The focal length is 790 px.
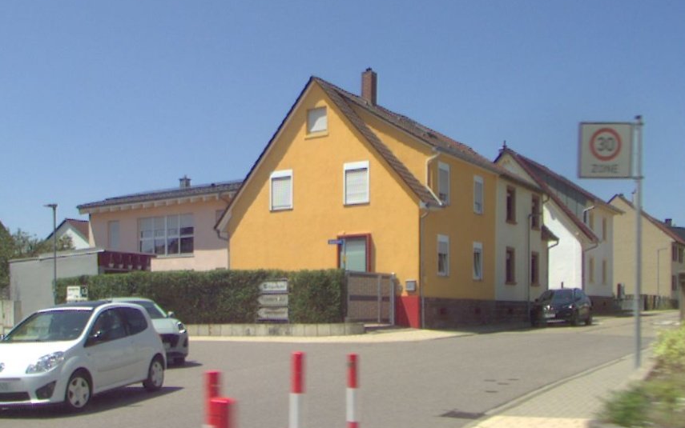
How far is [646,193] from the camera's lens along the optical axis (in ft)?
29.7

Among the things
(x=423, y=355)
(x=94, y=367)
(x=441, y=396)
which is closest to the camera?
(x=94, y=367)

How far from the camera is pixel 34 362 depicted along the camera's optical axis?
983cm

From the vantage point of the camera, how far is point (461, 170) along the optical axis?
1329 inches

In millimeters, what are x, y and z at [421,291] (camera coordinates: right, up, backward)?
(2843, -2798, -29627)

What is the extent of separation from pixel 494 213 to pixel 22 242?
25.2 m

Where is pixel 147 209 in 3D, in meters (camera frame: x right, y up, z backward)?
(-10.23, 0.29, -40.60)

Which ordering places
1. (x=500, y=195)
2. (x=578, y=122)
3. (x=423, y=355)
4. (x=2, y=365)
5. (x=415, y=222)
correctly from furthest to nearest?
(x=500, y=195)
(x=415, y=222)
(x=423, y=355)
(x=2, y=365)
(x=578, y=122)

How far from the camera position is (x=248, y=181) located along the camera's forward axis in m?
33.7

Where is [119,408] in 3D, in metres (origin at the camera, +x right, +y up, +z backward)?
(-3.09, -2.58, -10.46)

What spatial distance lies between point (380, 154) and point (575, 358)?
1403cm

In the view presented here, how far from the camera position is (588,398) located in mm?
11053

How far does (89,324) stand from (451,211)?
76.7ft

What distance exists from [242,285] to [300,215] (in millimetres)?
5550

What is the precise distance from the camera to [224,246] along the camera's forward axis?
3787 centimetres

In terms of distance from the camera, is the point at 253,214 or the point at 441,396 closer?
the point at 441,396

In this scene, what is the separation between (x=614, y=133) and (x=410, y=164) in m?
22.4

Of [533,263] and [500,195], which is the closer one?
[500,195]

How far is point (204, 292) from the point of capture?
28.2m

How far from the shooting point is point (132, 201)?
131ft

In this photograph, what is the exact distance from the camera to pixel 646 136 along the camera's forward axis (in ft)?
30.3

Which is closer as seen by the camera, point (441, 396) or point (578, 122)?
point (578, 122)

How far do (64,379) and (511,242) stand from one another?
31221 mm
